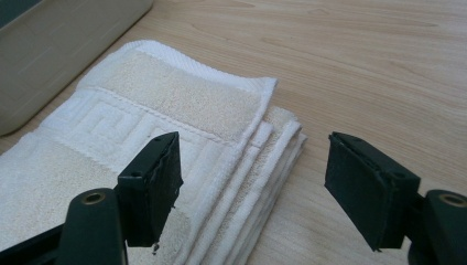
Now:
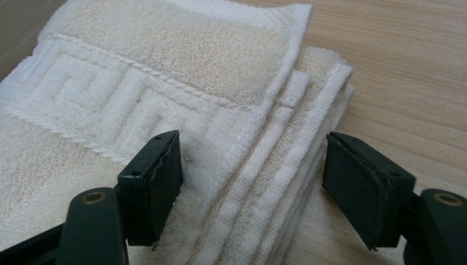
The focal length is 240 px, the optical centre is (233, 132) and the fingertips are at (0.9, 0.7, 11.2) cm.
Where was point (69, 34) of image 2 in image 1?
[107, 88]
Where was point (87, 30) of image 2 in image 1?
[119, 86]
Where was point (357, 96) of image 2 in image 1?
[312, 140]
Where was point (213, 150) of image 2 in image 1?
[203, 173]
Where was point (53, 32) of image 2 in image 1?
[94, 85]
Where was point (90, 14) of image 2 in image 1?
[122, 75]
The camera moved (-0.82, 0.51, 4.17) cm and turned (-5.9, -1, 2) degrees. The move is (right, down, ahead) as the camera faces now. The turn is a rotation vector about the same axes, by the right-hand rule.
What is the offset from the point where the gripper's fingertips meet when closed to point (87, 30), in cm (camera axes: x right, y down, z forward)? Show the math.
Same point in image 1: (119, 86)
Lens distortion: small
With the camera's turn undone = (119, 86) rotated by (5.9, 1, -2) degrees = (119, 64)
Disparity in y = 64 - 30 = 34 px
Pixels from centre = 64 - 132 = -68 px
Depth = (focal length * move down - pixels from centre * move ahead) / disparity = (240 * 0.51 - (-68) * 4.17) / 34 = (122.4 - (-283.56)) / 34 = 405.96 / 34 = 11.9 cm
Right of the camera = (x - centre x) * depth / focal length = (87 - 233) * 11.9 / 240 = -7.2 cm
Down from the camera = (y - centre y) * depth / focal length = (30 - 132) * 11.9 / 240 = -5.1 cm
From the fingertips = (right, down, depth) - fingertips = (-7.2, -5.1, 11.9) - (0.9, 0.7, 11.2) = (-8.1, -5.8, 0.7) cm
If I closed now, would that point be between the fingertips? no
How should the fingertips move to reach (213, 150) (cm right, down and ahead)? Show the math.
Same point in image 1: (203, 173)
Lens distortion: small
With the camera's turn undone = (203, 173) rotated by (5.9, 1, -2) degrees = (209, 149)
Disparity in x = 209 - 213 = -4 px, too small to triangulate
Estimated depth ≈ 8.7 cm
Right of the camera = (x - centre x) * depth / focal length = (213 - 233) * 8.7 / 240 = -0.7 cm
Down from the camera = (y - centre y) * depth / focal length = (150 - 132) * 8.7 / 240 = 0.7 cm
From the fingertips = (right, down, depth) - fingertips = (-0.7, 0.7, 8.7) - (0.9, 0.7, 11.2) = (-1.6, 0.0, -2.5) cm
If I closed now, would that point be between the fingertips? yes
